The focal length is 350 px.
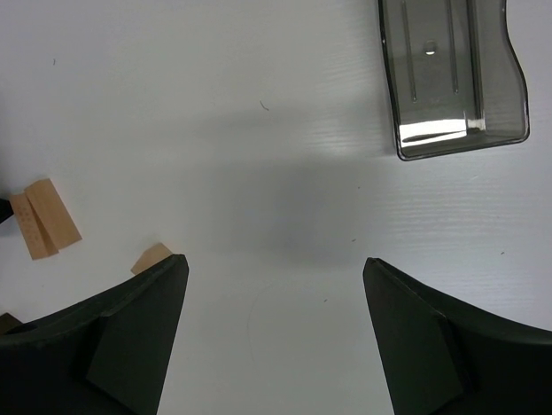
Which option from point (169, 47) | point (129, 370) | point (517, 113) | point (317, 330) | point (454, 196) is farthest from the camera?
point (317, 330)

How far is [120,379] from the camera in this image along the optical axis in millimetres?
87

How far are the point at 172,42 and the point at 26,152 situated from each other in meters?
0.209

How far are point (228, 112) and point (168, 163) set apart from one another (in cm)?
7.9

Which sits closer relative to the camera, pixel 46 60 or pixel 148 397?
pixel 148 397

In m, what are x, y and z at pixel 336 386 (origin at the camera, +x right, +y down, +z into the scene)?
(0.062, 0.183, 0.351)

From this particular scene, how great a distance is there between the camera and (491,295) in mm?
299

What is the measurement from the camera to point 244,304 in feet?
1.168

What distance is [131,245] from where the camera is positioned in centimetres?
37.2

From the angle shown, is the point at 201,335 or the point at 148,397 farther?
the point at 201,335

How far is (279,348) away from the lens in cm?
35.7

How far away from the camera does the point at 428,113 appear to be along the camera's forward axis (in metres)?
0.281

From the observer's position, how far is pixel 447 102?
0.277 m

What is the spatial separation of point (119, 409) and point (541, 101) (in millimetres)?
328

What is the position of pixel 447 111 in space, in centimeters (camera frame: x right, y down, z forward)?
(13.8, -7.7, 27.8)

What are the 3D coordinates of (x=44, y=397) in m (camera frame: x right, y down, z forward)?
(-0.041, 0.034, 0.061)

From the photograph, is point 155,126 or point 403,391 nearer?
point 403,391

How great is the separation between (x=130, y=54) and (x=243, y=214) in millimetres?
184

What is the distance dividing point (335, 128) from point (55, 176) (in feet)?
0.991

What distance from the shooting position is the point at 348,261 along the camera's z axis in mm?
322

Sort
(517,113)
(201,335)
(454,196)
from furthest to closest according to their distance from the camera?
(201,335) > (454,196) > (517,113)

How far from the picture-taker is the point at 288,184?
321mm

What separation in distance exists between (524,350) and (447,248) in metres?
0.273
